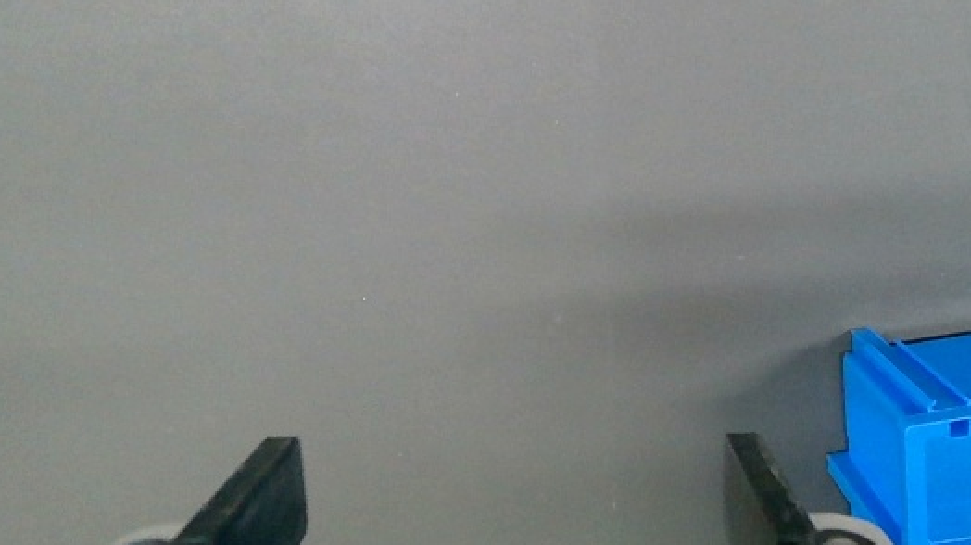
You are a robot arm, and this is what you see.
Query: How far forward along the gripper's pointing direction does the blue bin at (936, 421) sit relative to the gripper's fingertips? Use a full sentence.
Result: Depth-wise, along the approach, the blue bin lies in front of the fingers by 29 centimeters.
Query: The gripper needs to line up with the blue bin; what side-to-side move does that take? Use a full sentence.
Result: The off-center distance of the blue bin from the gripper centerline is 25 centimeters right.
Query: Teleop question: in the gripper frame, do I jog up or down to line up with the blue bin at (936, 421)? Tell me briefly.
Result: It's down in the gripper's frame.
